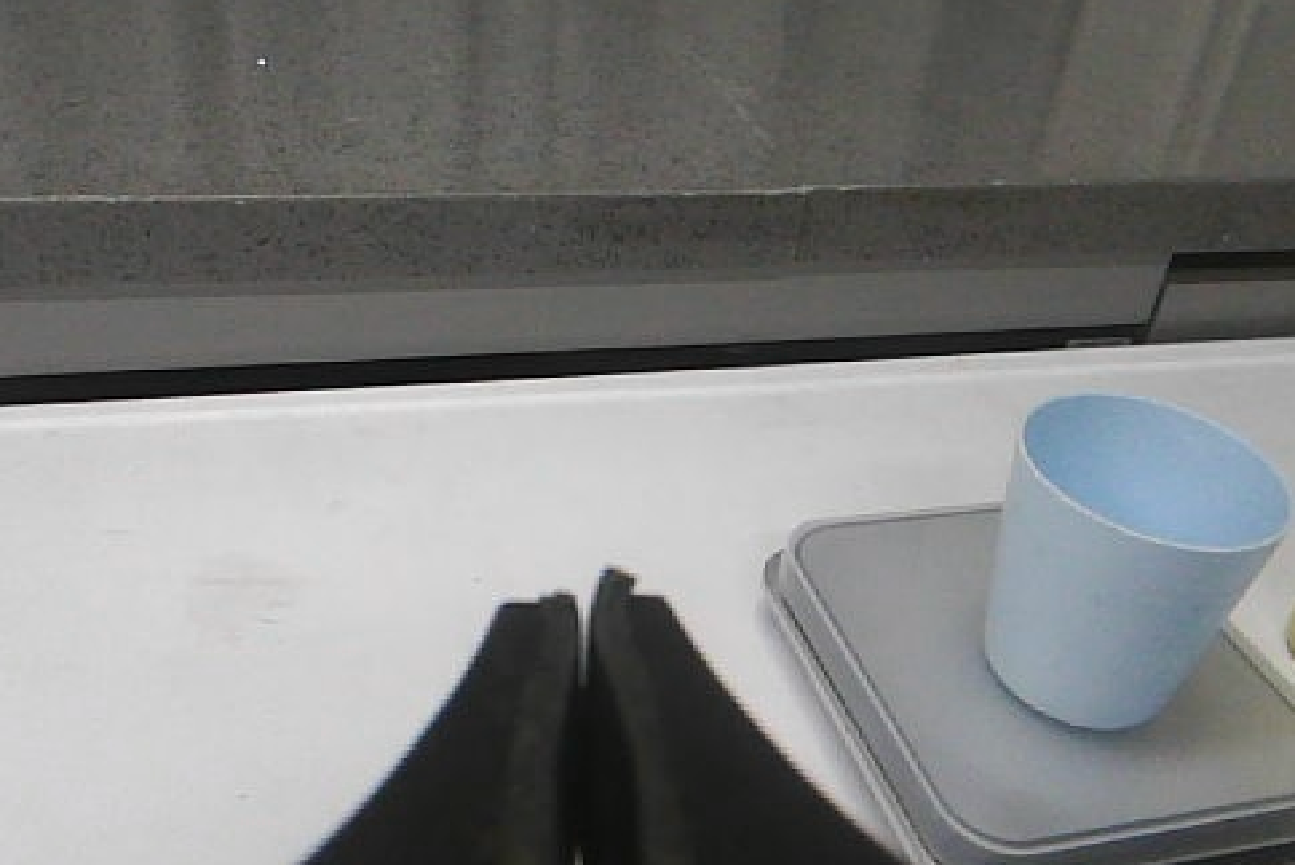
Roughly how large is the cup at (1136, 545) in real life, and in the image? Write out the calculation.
Physical size ≈ 10.0 cm
Endpoints: (1092, 726), (1172, 404)
Apparent size = sqrt((1172 - 1092)^2 + (726 - 404)^2) = 332 px
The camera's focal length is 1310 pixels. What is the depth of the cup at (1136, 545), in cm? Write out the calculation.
Depth = focal length * physical size / apparent size = 1310 * 10.0 / 332 = 39.5 cm
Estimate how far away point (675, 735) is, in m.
0.093
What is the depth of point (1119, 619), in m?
0.373
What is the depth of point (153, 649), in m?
0.450
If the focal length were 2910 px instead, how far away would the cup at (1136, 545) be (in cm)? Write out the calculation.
Depth = focal length * physical size / apparent size = 2910 * 10.0 / 332 = 87.7 cm
